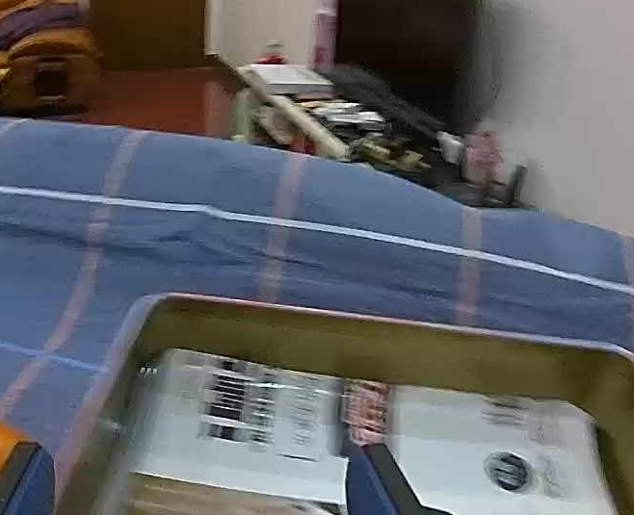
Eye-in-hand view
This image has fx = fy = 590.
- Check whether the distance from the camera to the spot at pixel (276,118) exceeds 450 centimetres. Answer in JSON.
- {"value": false}
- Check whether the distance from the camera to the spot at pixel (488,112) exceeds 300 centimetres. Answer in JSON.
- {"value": false}
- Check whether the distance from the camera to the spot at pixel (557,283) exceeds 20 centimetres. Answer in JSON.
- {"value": true}
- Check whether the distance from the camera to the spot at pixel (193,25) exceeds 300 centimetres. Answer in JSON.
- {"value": true}
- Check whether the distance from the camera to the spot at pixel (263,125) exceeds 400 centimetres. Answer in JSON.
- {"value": false}
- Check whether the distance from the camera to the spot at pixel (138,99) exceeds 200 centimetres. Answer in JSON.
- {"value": true}
